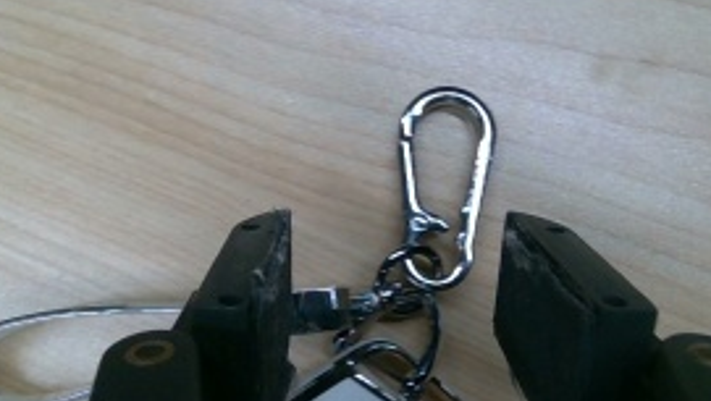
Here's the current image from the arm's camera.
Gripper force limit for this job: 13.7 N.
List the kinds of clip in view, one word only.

Carabiner

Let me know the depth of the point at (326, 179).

133 mm

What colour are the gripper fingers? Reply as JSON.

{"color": "black"}

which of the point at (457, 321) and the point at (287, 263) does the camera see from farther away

the point at (457, 321)

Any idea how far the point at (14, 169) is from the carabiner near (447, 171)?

102 mm

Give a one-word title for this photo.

Keychain

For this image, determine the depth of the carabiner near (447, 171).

132 mm

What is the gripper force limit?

The gripper force limit is 13.7 N.

